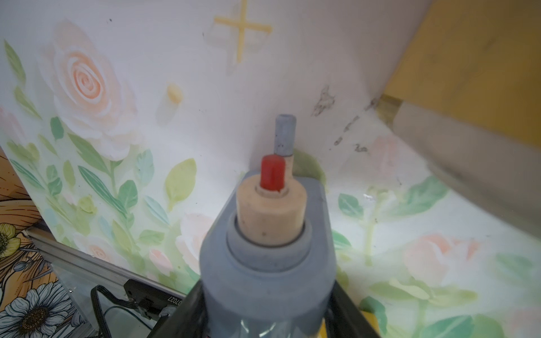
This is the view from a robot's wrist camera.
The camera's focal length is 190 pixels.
What's the z-distance of the surface at (397, 68) from the camera? Roughly is fine. 9 cm.
What's the z-distance of the surface at (175, 211) from the camera? Roughly is fine. 18 cm.
What's the z-distance of the surface at (119, 100) from the camera? Roughly is fine. 14 cm.
What's the z-distance of the surface at (436, 209) from the camera? Roughly is fine. 11 cm.
What's the z-distance of the surface at (324, 113) from the camera? Roughly is fine. 11 cm.
What's the z-distance of the surface at (434, 325) from the camera? Roughly is fine. 15 cm.
